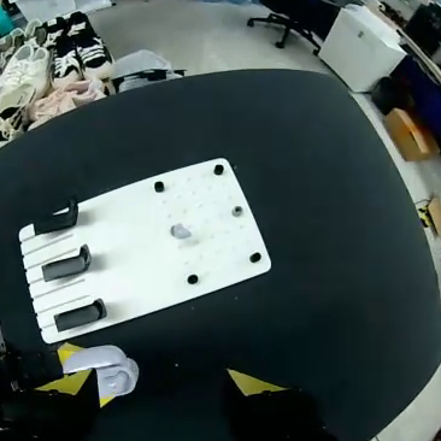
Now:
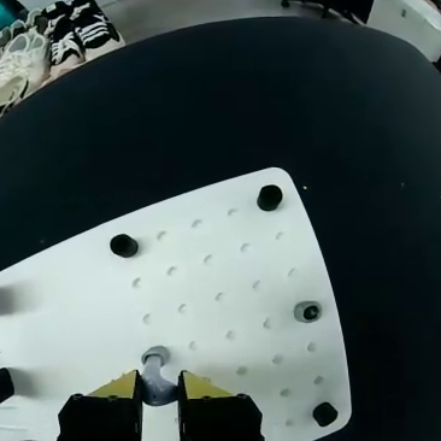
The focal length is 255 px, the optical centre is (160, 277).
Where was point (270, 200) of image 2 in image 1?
[219, 171]
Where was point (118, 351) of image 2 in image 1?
[157, 232]
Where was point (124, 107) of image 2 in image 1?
[149, 126]
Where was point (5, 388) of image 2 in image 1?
[87, 262]
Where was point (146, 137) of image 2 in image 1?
[162, 143]
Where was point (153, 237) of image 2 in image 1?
[170, 184]
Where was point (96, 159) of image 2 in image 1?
[137, 151]
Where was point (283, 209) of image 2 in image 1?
[224, 174]
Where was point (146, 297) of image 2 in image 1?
[169, 207]
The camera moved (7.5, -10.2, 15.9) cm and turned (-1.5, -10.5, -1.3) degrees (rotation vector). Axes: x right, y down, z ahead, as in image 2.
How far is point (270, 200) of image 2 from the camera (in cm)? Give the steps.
Match in image 1: (219, 171)
Lens distortion: too large to triangulate
Depth ≈ 11.5 cm
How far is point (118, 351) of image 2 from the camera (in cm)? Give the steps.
Match in image 1: (157, 232)
Lens distortion: small
With the camera's turn undone = (157, 232) rotated by (1.5, 10.5, 1.3) degrees = (205, 225)
Parallax in y = 225 - 351 = -126 px
Pixels from centre = 225 - 277 = -52 px
Depth = (focal length · move down - pixels from centre · move ahead) / parallax = (255 · (-10.2) - (-52) · 15.9) / (-126) = (-2601 - (-826.8)) / (-126) = -1774.2 / (-126) = 14.1 cm
